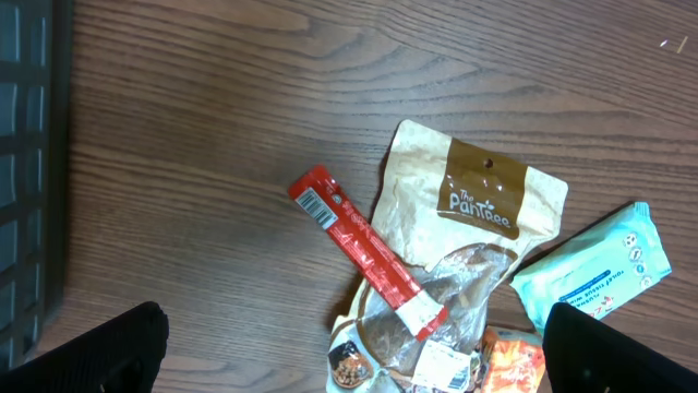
<question>Would a rightward sideways sweep of the gripper, in the camera's view, be the direction that could clip the teal pack? Format: JSON</question>
<answer>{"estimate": "yes"}</answer>
<question>Which border of the frame, right or left, lies furthest from the teal pack? Format: JSON</question>
<answer>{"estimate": "left"}</answer>
<question>Scanning sideways across the image, starting from which edge, left or right, would the snack pouch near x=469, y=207 turn up later? Format: JSON</question>
<answer>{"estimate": "left"}</answer>
<question>When laying out callouts, which side of the snack pouch, left or right, is farther from the gripper? Format: JSON</question>
<answer>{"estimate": "right"}</answer>
